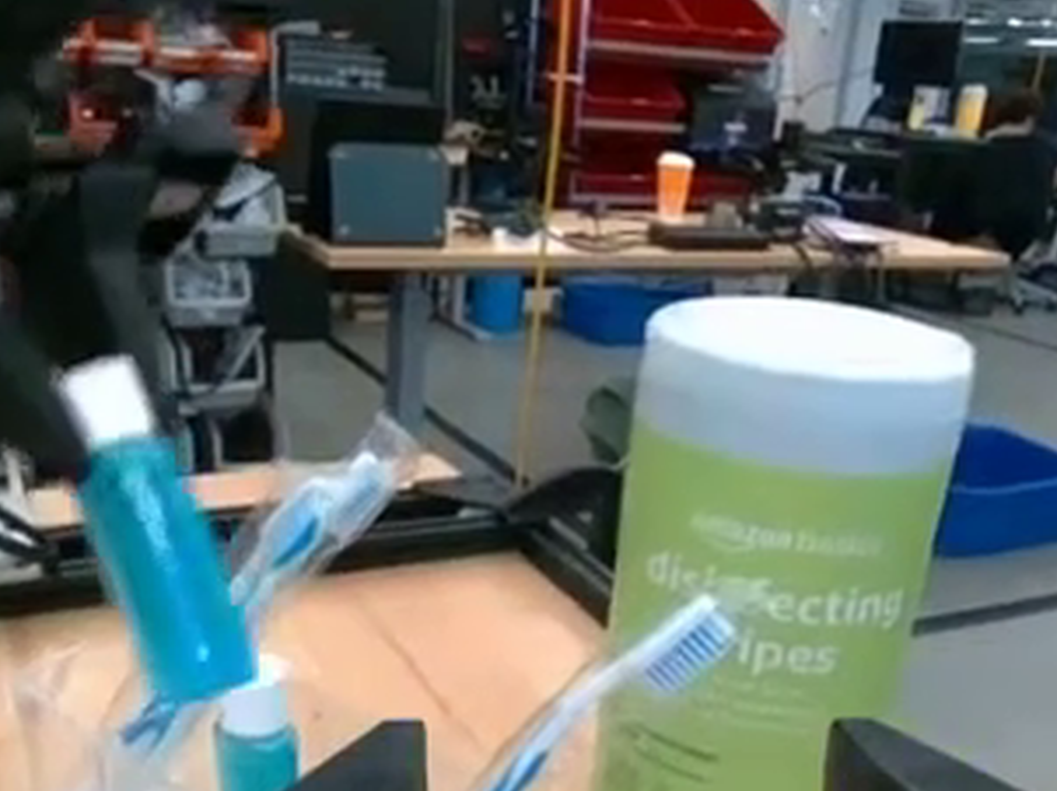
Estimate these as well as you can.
### If someone blew on the green wipes canister from the side facing the middle of the photo, which way would it drift in the image, right or left?
right

### For the slowest grab of the green wipes canister, should the gripper parked at the right or left edge of the picture be used?
left

### Would a depth camera at this viewpoint give the green wipes canister a lesser depth reading than the cup?
yes

